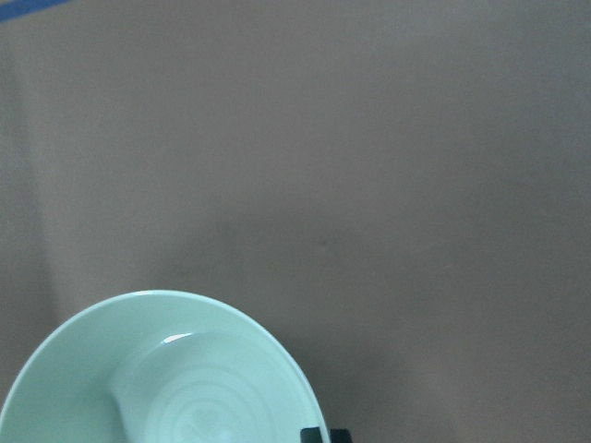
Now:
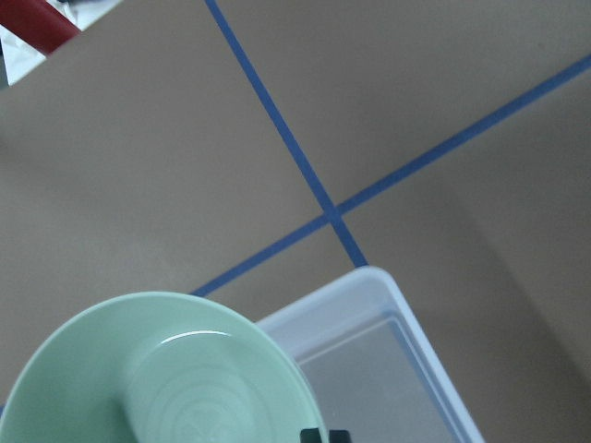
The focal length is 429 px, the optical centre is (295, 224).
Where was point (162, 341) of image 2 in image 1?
moved
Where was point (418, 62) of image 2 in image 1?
out of view
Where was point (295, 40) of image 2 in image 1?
out of view
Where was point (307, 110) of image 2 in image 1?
out of view
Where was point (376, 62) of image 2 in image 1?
out of view
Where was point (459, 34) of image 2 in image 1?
out of view
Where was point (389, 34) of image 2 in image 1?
out of view
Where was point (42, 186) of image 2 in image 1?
out of view
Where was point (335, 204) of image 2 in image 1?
out of view
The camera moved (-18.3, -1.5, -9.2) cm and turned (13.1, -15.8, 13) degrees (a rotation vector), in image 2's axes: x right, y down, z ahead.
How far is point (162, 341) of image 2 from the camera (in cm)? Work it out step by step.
Same point in image 1: it moved, so can't triangulate
Estimated depth: about 21.1 cm
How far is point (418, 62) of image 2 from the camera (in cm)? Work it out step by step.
Same point in image 1: out of view, so can't triangulate
Estimated depth: about 39.0 cm
